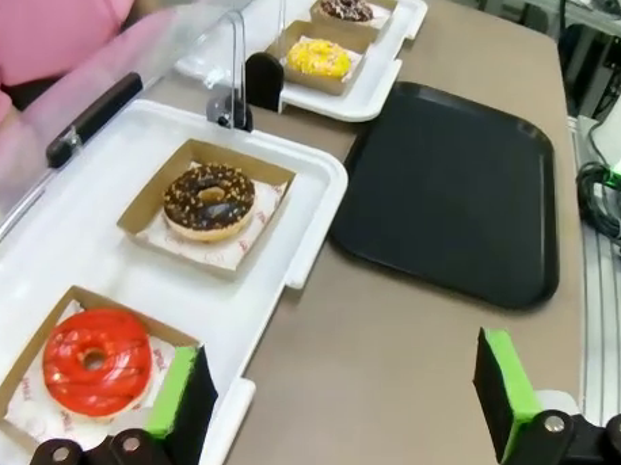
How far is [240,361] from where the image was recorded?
0.40 metres

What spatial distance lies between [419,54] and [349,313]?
520 millimetres

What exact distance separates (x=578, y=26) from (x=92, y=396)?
2.29 meters

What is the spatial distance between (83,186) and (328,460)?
1.268 ft

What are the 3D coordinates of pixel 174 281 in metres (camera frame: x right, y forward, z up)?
(-0.128, 0.450, -0.047)

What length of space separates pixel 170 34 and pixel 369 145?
30.2 cm

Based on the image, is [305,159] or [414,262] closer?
[414,262]

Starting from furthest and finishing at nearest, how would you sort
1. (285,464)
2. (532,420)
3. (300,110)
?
1. (300,110)
2. (285,464)
3. (532,420)

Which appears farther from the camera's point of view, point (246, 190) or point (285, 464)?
point (246, 190)

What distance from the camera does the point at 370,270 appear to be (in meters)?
0.49

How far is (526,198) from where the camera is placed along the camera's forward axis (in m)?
0.58

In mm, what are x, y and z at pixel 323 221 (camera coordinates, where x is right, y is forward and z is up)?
(13, 491, 11)

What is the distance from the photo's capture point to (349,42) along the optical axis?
2.501 ft

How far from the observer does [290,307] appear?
45.2cm

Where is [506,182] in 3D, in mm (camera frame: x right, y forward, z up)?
(253, 598, 63)

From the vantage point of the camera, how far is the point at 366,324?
448 millimetres

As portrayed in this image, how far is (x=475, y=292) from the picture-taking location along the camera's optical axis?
472 millimetres

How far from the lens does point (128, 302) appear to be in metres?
0.43

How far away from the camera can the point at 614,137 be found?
0.84 meters

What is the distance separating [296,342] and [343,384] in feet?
0.19

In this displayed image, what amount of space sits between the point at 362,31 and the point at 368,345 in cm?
54.3

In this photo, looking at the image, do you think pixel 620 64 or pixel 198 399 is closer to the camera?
pixel 198 399

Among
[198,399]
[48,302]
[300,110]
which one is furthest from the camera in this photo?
[300,110]
